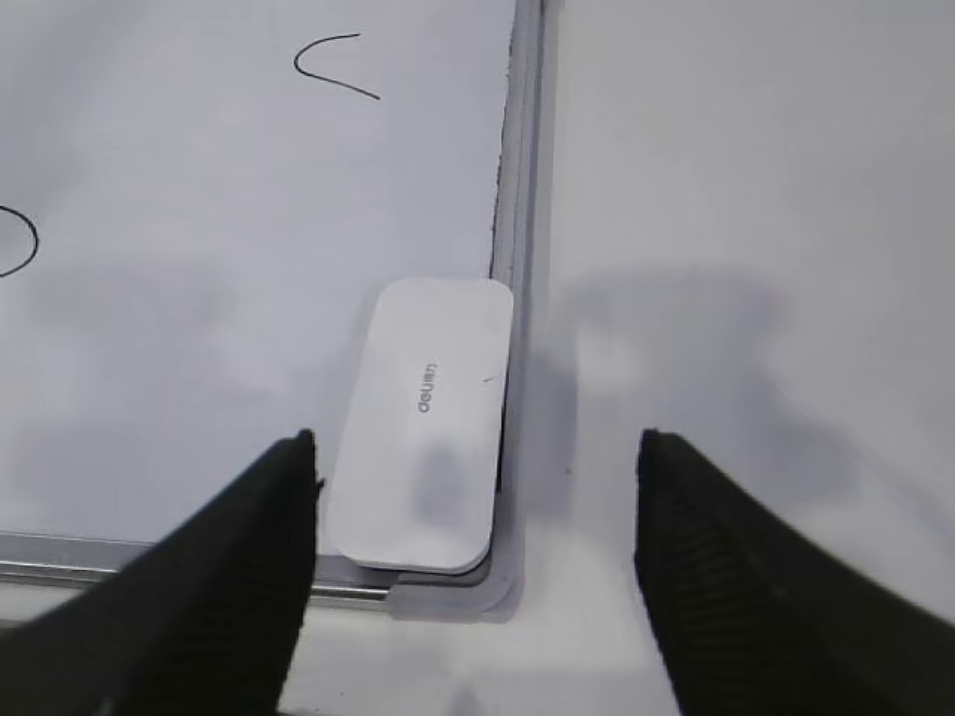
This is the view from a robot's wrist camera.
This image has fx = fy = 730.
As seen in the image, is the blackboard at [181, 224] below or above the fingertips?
Above.

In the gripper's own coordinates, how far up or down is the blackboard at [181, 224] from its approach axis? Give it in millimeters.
down 37

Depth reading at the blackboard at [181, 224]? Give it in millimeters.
389

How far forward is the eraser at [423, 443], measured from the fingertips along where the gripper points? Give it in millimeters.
141

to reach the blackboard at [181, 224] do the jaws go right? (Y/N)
N.

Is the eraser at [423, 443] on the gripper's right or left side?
left

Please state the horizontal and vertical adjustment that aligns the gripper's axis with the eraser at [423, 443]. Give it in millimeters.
left 17, down 84

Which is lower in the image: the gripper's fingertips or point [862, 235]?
The gripper's fingertips.

